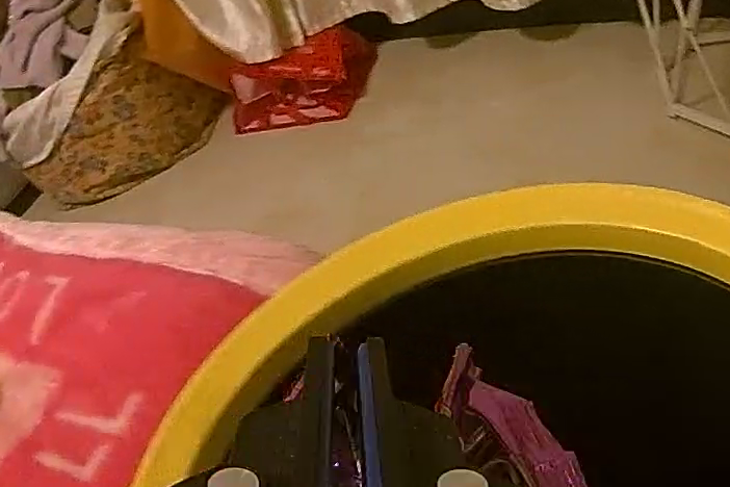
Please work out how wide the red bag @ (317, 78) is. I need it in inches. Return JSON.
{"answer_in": 7.4}
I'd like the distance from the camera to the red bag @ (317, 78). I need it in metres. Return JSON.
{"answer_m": 1.452}
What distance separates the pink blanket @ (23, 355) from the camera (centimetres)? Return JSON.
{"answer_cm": 34.5}
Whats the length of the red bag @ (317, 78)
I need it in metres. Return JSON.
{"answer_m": 0.342}
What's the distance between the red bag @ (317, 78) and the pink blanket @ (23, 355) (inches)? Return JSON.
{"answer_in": 46.3}
